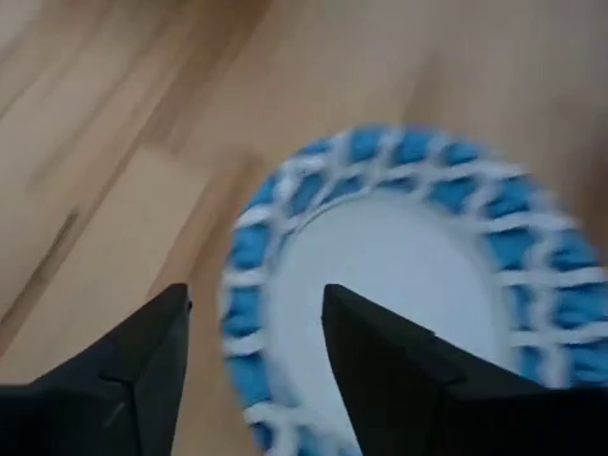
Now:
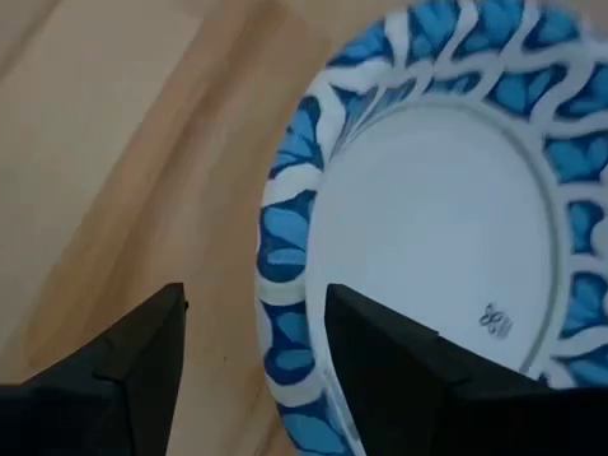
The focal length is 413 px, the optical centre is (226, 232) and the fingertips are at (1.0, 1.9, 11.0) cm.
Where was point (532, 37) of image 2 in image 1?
[447, 157]
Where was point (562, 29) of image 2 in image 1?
[469, 153]
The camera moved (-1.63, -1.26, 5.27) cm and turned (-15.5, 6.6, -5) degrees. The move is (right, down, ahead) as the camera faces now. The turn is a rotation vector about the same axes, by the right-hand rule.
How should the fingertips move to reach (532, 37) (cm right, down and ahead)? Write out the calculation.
Match in image 1: (447, 157)
Lens distortion: small
Without the rotation = (447, 157) rotated by (15.5, -6.6, 5) degrees = (415, 59)
Disparity in x = 415 - 532 = -117 px
Pixels from centre = 415 - 226 = 189 px
Depth = (focal length × move right - pixels from centre × move ahead) / disparity = (413 × (-1.63) - 189 × 5.27) / (-117) = (-673.19 - 996.03) / (-117) = -1669.22 / (-117) = 14.3 cm
Right of the camera = (x - centre x) × depth / focal length = (532 - 226) × 14.3 / 413 = 10.6 cm
Down from the camera = (y - centre y) × depth / focal length = (37 - 232) × 14.3 / 413 = -6.8 cm
Offset = (right, down, depth) - fingertips = (10.6, -6.8, 14.3) - (1.0, 1.9, 11.0) = (9.6, -8.7, 3.3) cm
Would the fingertips close on that exact spot? no
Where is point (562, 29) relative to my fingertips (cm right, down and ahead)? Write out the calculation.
Match in image 1: (469, 153)
Lens distortion: small
Without the rotation = (469, 153) rotated by (15.5, -6.6, 5) degrees = (437, 58)
Disparity in x = 437 - 562 = -125 px
Pixels from centre = 437 - 226 = 211 px
Depth = (focal length × move right - pixels from centre × move ahead) / disparity = (413 × (-1.63) - 211 × 5.27) / (-125) = (-673.19 - 1111.97) / (-125) = -1785.16 / (-125) = 14.3 cm
Right of the camera = (x - centre x) × depth / focal length = (562 - 226) × 14.3 / 413 = 11.6 cm
Down from the camera = (y - centre y) × depth / focal length = (29 - 232) × 14.3 / 413 = -7.0 cm
Offset = (right, down, depth) - fingertips = (11.6, -7.0, 14.3) - (1.0, 1.9, 11.0) = (10.6, -8.9, 3.3) cm
Would the fingertips close on that exact spot? no
